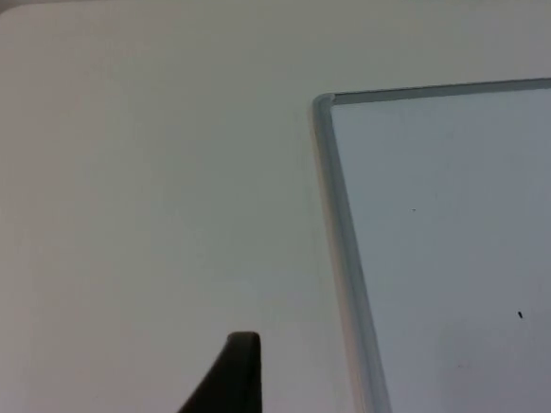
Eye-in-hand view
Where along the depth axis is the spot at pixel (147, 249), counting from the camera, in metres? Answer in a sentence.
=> From the viewpoint of this photo, the spot at pixel (147, 249) is 0.465 m away.
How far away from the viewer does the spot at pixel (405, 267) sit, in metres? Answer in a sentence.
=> From the lens, the spot at pixel (405, 267) is about 0.452 m away.
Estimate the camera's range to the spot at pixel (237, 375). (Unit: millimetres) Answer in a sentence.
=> The spot at pixel (237, 375) appears at a camera distance of 96 mm.
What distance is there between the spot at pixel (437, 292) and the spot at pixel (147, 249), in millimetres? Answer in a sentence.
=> The 3D distance between the spot at pixel (437, 292) and the spot at pixel (147, 249) comes to 228 mm.
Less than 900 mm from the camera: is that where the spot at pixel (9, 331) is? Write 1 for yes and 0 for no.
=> 1
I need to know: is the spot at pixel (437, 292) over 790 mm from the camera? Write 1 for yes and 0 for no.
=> 0
